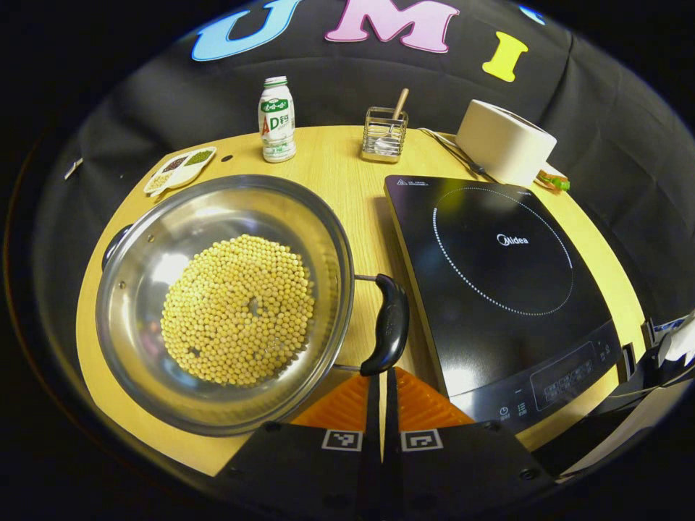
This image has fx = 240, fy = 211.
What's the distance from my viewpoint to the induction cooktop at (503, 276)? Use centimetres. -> Approx. 18.7 cm.
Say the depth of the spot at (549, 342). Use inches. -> Approx. 5.5 in.
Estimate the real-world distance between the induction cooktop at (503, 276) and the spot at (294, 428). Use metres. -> Approx. 0.219 m.
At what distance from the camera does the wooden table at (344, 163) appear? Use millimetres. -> Approx. 401 mm.
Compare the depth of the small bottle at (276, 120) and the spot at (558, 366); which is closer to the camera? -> The spot at (558, 366).
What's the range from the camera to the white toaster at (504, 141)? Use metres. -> Approx. 0.299 m.
